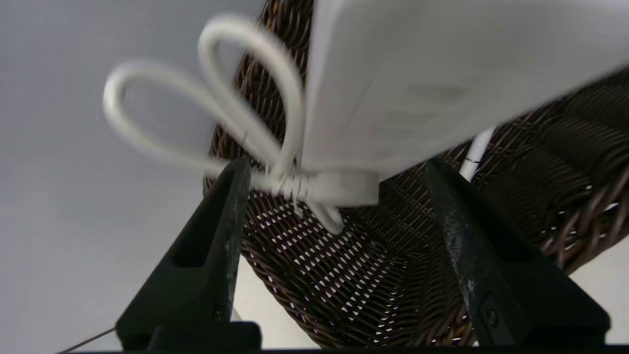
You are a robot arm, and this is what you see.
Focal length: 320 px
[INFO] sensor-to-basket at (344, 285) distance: 229 millimeters.
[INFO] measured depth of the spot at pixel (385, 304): 220 millimeters.
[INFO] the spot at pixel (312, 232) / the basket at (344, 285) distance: 50 millimeters.
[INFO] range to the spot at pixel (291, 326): 374 millimeters.
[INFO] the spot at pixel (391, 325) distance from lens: 199 millimeters.
